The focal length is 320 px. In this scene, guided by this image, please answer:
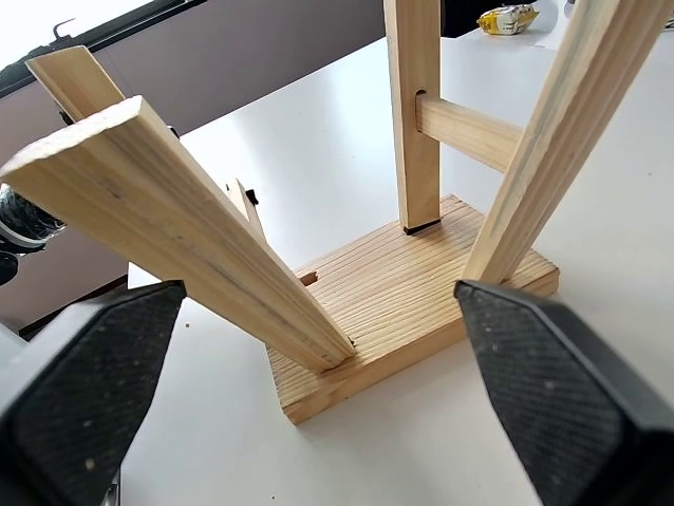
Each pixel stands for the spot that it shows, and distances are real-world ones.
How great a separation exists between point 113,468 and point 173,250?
0.074 meters

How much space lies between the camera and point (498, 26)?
2.200 ft

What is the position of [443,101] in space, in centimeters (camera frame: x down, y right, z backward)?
(-10.5, 7.4, -23.3)

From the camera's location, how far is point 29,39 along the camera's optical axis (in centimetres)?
99.7

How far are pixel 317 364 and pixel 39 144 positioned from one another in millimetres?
188

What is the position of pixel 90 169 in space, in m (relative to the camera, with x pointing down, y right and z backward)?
(-0.023, -0.068, -0.088)

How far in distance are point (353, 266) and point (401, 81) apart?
0.508 ft

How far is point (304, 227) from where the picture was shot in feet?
1.337

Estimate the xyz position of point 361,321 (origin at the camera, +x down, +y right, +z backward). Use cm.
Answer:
(5.6, 2.0, -25.9)

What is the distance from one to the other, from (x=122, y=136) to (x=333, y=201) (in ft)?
1.151

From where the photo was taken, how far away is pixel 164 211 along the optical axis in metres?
0.106

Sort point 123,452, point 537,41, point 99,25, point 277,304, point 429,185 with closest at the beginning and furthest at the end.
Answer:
1. point 123,452
2. point 277,304
3. point 429,185
4. point 537,41
5. point 99,25

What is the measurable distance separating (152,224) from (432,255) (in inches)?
9.27

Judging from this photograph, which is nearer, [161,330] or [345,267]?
[161,330]

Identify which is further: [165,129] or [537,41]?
[537,41]

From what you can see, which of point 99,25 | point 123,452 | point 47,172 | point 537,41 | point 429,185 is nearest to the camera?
point 123,452

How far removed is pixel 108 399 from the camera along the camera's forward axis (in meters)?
0.062

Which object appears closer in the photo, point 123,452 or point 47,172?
point 123,452

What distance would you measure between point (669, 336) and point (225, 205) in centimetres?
29.0

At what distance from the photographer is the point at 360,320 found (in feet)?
0.853

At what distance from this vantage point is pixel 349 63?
0.804m

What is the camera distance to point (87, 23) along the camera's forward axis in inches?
41.21

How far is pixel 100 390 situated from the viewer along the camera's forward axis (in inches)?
2.36
